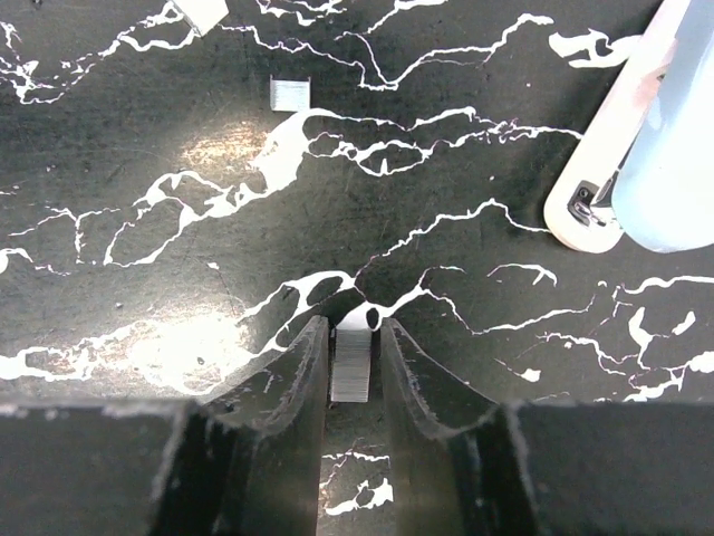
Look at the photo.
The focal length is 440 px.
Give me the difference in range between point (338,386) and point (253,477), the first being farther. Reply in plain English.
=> Approximately 0.102 meters.
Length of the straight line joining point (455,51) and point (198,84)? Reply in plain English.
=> Roughly 0.088 meters in a straight line.
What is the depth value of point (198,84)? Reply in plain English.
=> About 0.141 meters from the camera.
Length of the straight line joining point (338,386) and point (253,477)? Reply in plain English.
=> Somewhere around 0.103 meters.
